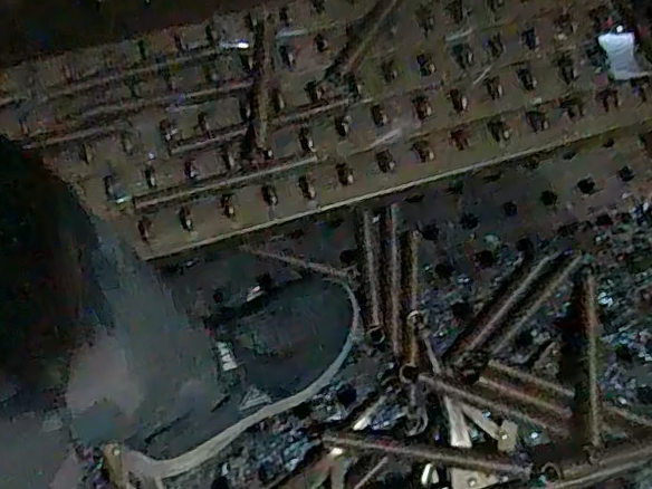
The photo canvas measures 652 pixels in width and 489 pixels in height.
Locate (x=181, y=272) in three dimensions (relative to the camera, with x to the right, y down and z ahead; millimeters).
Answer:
(-154, 30, 662)

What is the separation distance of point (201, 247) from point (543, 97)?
0.419 meters

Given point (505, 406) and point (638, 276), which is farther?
point (638, 276)

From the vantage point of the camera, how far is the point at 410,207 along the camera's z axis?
0.713 meters

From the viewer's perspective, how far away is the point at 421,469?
61.1 centimetres

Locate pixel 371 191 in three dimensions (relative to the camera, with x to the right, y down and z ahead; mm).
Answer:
(49, -57, 675)

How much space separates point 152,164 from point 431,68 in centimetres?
33.2

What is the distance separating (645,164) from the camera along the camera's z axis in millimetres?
744

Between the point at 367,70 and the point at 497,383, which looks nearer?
the point at 497,383

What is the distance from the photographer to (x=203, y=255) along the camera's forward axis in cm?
66.4

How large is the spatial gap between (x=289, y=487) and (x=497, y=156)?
1.352 ft

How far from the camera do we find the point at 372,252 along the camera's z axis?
2.339 feet

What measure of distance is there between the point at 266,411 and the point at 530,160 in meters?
0.399

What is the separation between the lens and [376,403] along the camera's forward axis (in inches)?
25.87

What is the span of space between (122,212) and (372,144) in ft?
0.908

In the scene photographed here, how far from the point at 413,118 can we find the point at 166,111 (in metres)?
0.278

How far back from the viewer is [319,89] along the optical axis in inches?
27.36

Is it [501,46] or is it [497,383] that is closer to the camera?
[497,383]

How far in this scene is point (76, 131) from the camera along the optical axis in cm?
67.8

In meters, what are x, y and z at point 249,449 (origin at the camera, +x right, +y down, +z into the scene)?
(-0.080, 0.214, 0.651)

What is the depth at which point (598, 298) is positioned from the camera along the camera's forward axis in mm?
707
